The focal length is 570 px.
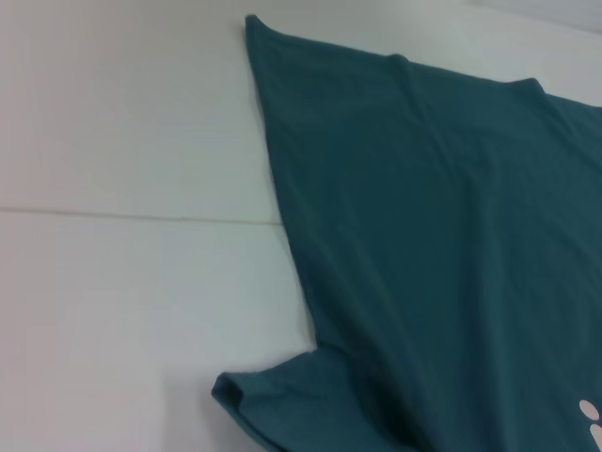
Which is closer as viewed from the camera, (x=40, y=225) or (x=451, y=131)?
(x=40, y=225)

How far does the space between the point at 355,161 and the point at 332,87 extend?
125mm

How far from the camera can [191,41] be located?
1.816 ft

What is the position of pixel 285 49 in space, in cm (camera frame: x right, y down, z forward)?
(-1.0, -18.7, 59.6)

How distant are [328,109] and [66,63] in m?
0.225

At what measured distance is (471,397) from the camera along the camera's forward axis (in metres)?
0.324

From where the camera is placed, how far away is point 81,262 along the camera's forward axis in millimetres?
319

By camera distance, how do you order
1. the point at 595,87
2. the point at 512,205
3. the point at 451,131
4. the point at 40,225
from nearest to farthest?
the point at 40,225 → the point at 512,205 → the point at 451,131 → the point at 595,87

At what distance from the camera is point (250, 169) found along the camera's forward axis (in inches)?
16.95

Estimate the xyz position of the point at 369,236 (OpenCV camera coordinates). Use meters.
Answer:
(0.053, 0.005, 0.409)

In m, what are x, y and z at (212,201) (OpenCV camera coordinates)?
(-0.056, -0.019, 0.389)

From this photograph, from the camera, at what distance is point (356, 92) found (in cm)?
57.5

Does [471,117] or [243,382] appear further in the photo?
[471,117]

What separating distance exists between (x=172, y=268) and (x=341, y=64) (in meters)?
0.366

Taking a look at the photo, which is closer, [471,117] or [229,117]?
[229,117]

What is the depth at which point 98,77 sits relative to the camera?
45.9 cm

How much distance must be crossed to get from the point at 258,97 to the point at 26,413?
341 mm

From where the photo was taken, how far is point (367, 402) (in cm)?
30.6

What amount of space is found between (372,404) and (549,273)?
21.0 centimetres

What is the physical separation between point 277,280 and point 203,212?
0.070 meters

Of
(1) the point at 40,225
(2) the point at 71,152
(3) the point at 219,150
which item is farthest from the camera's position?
(3) the point at 219,150

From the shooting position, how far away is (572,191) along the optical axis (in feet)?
1.810

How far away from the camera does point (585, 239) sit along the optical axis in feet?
1.612
